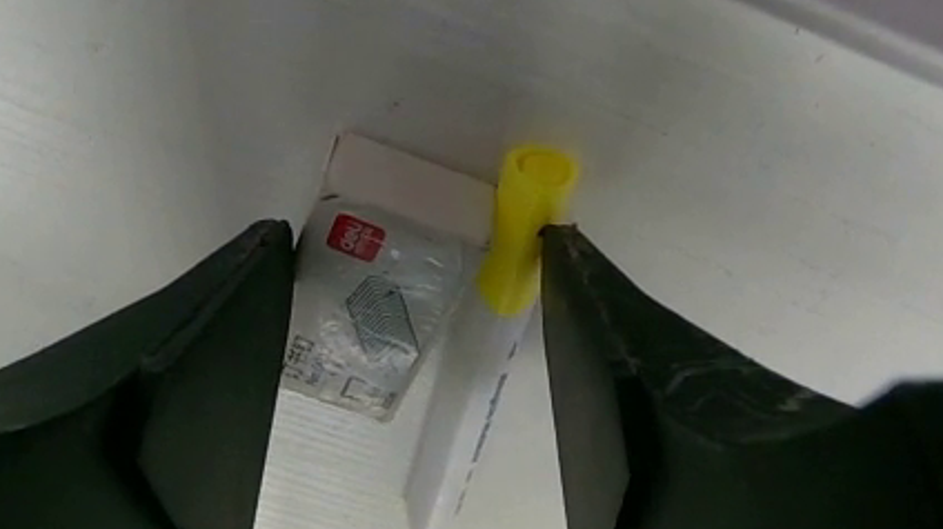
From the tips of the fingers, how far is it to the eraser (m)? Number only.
0.014
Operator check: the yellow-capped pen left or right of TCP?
right
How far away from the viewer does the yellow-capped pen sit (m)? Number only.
0.171
